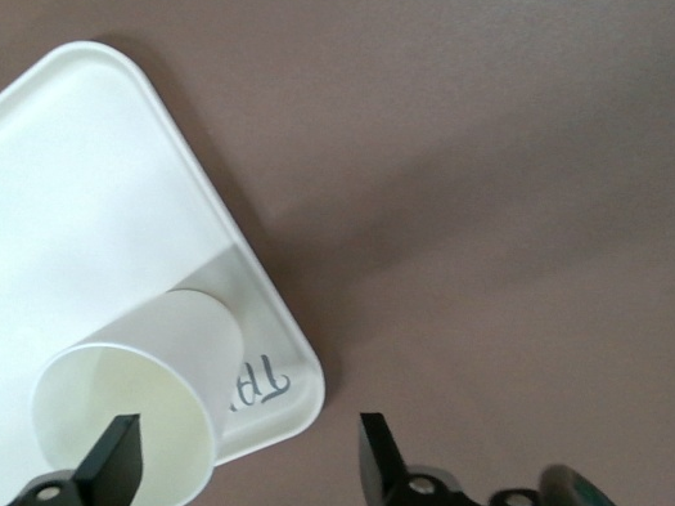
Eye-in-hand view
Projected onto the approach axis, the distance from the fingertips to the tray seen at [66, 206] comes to 4 inches.
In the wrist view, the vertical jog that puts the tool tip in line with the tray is 3 inches up.
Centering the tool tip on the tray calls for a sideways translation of 4 inches to the left.
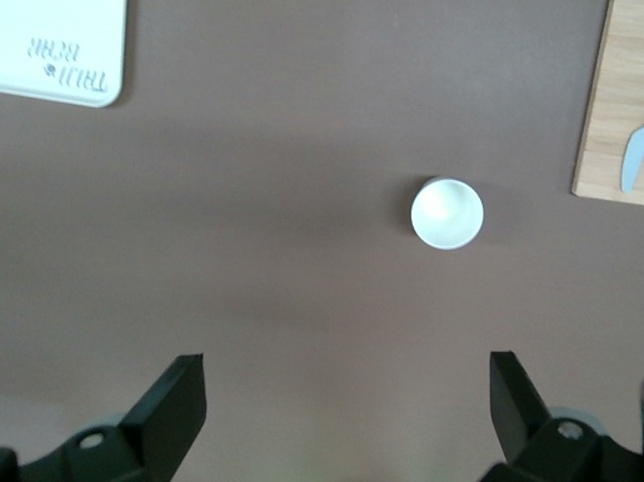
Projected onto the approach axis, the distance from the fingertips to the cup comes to 17 inches.
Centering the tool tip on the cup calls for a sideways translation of 4 inches to the right.
